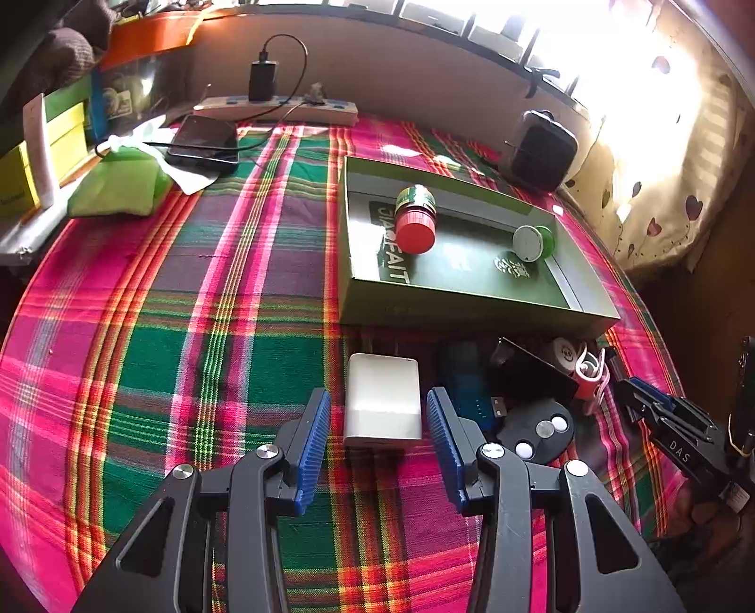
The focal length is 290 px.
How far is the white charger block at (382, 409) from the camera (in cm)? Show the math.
Physical span: about 4.1 cm
Opposite edges: (382, 448), (384, 355)
Apparent span = sqrt((384 - 382)^2 + (448 - 355)^2) = 93 px
Depth = focal length * physical span / apparent span = 290 * 4.1 / 93 = 12.8 cm
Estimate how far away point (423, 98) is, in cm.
44.8
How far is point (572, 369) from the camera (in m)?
0.162
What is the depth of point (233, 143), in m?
0.243
